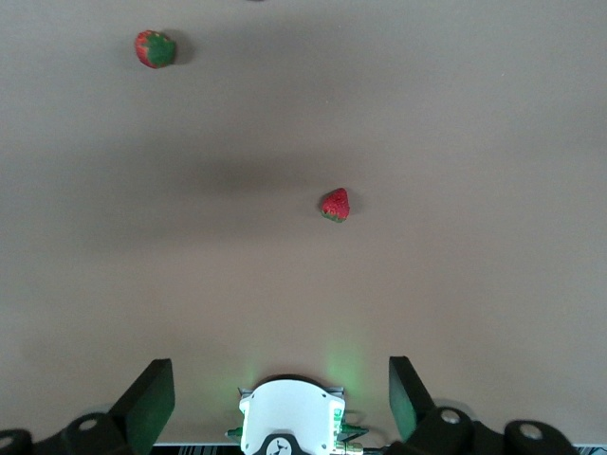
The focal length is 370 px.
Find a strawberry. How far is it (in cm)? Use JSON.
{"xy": [155, 47], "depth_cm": 32.2}
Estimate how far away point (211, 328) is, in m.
0.572
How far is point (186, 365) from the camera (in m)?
0.635
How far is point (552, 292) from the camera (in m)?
0.494
